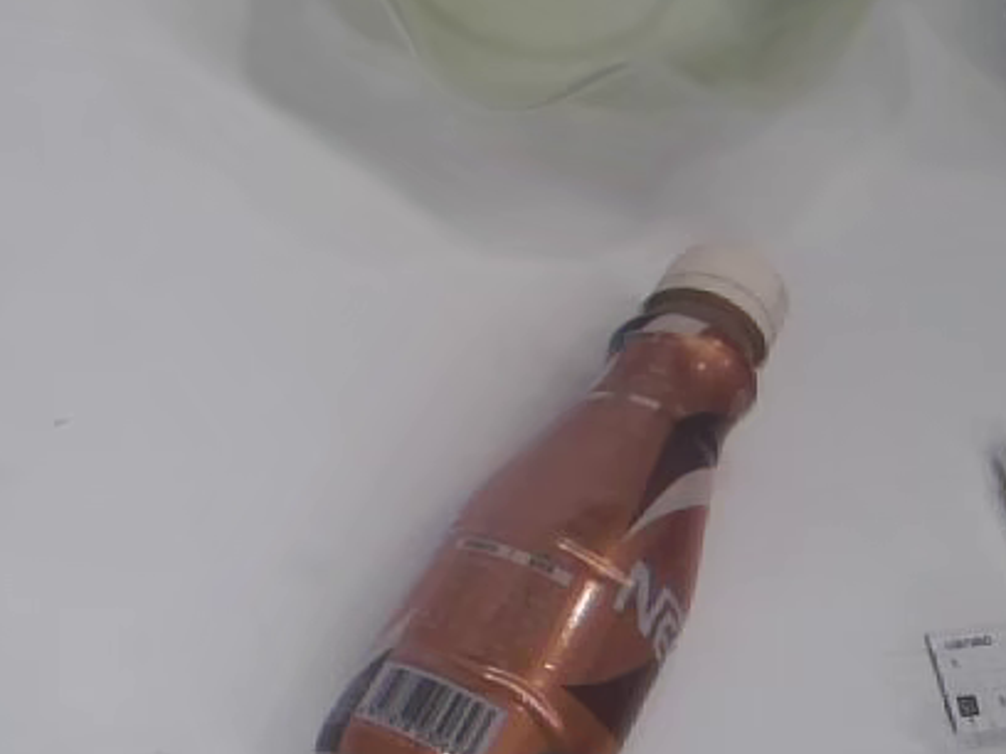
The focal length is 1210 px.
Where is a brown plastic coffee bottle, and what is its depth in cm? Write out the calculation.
Location: (523, 649)
Endpoints: (483, 488), (683, 618)
Span in the image = √((683 - 483)² + (618 - 488)²) = 239 px
Physical span ≈ 5.1 cm
Distance from the camera = focal length · physical span / span in the image = 1210 · 5.1 / 239 = 25.8 cm
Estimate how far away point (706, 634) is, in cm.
30.7
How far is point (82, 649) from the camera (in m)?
0.29
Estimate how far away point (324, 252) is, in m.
0.34
